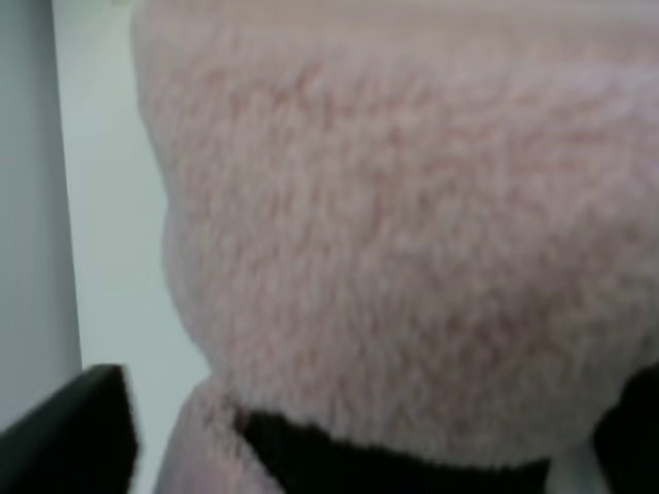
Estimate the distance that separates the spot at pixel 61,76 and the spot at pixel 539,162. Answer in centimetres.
roughly 19.2 centimetres
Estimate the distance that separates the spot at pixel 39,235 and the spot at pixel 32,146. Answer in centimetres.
roughly 3.1 centimetres
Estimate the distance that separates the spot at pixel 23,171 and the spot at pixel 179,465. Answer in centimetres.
roughly 14.5 centimetres
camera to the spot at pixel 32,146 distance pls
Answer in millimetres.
roughly 211 millimetres
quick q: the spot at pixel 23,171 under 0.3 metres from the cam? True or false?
true
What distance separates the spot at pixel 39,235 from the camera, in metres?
roughly 0.221 metres
